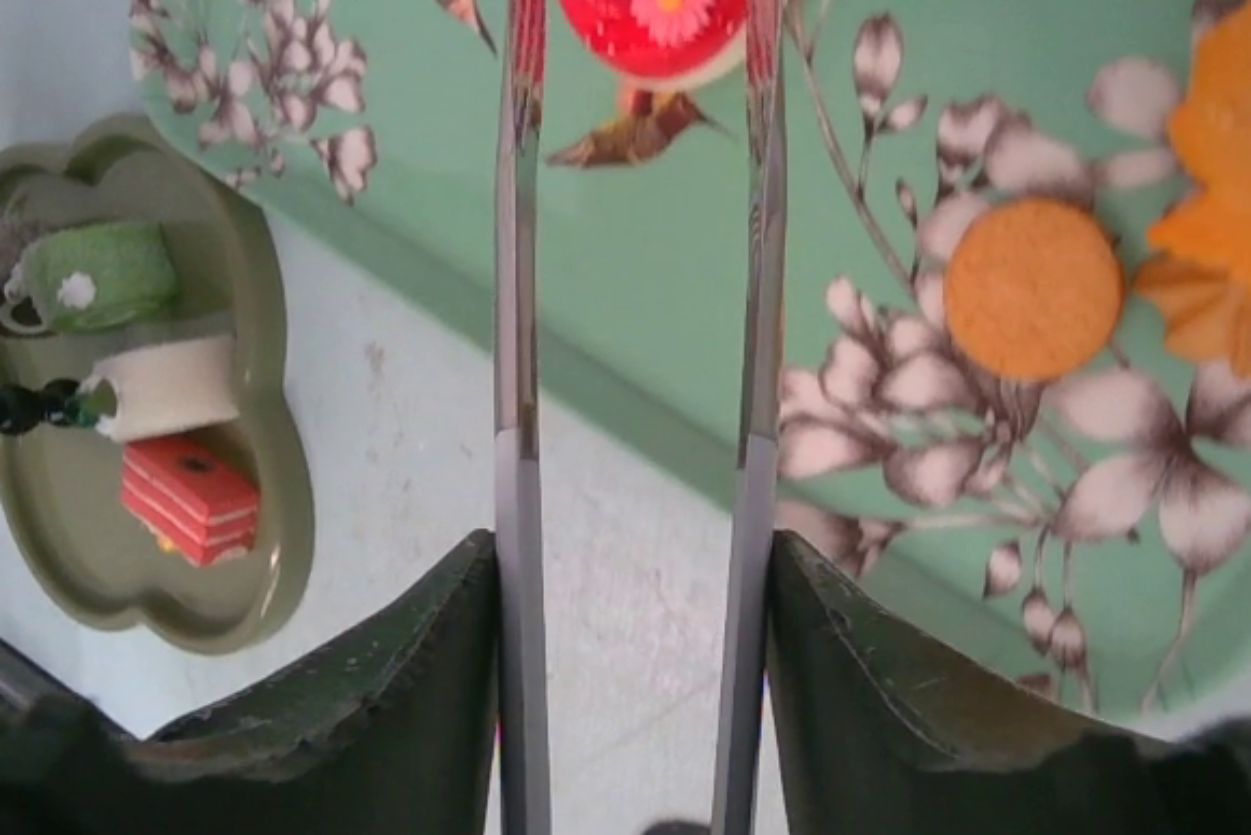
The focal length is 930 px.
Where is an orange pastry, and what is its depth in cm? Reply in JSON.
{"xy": [1032, 283], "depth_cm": 22.6}
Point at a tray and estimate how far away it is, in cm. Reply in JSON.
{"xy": [1001, 24], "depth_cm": 22.4}
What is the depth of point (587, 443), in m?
0.320
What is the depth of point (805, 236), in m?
0.260
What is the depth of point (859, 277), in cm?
25.5
